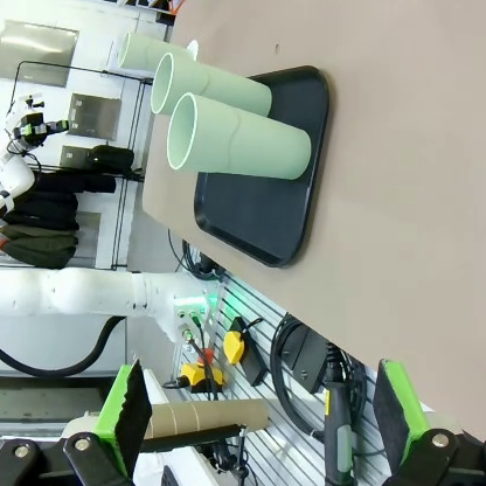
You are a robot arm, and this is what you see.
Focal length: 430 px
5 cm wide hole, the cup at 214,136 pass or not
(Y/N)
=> N
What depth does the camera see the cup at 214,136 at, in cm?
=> Roughly 43.0 cm.
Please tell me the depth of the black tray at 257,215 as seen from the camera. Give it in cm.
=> I'd say 61.0 cm.
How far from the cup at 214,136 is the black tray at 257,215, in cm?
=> That's roughly 19.8 cm.
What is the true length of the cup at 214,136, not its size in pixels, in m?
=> Approximately 0.171 m.
